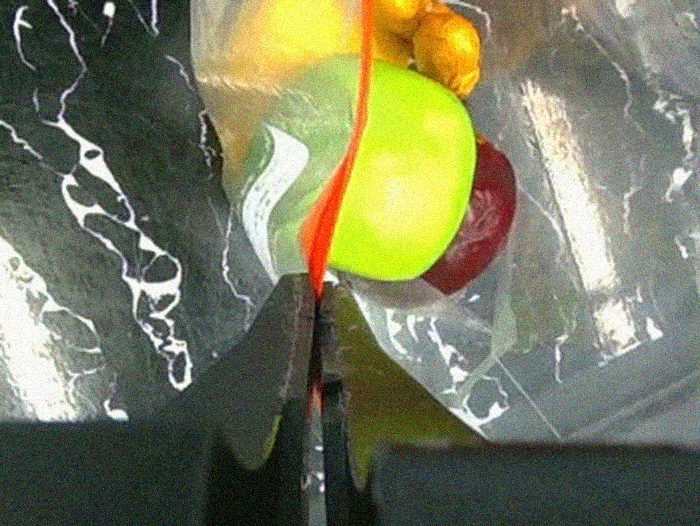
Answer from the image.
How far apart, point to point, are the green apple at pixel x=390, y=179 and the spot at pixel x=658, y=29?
0.258 m
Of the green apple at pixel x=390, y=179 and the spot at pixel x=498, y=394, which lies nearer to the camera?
The green apple at pixel x=390, y=179
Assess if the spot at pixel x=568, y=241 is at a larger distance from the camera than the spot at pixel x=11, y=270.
Yes
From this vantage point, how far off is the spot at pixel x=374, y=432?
0.083 m
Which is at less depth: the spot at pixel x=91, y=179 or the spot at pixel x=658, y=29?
The spot at pixel x=91, y=179
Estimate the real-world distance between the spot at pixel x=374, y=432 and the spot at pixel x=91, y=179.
0.298 m
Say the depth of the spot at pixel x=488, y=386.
0.417 m
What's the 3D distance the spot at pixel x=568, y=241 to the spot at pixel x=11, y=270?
0.277 m
